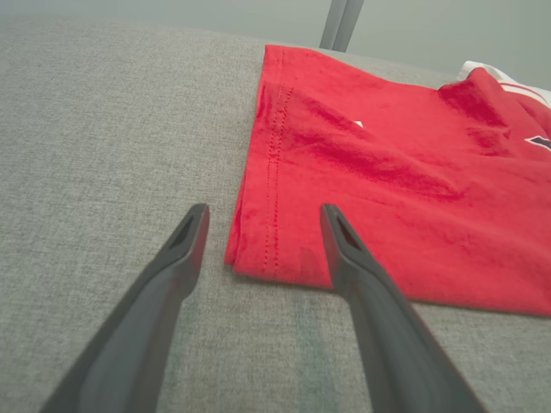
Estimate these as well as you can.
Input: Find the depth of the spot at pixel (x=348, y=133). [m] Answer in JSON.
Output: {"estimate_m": 0.175}
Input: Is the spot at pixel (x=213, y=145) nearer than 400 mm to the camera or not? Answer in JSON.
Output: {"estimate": true}
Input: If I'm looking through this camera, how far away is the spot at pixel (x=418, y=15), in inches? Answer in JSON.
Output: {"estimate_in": 23.7}
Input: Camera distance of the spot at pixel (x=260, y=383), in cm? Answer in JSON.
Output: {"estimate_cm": 10.2}
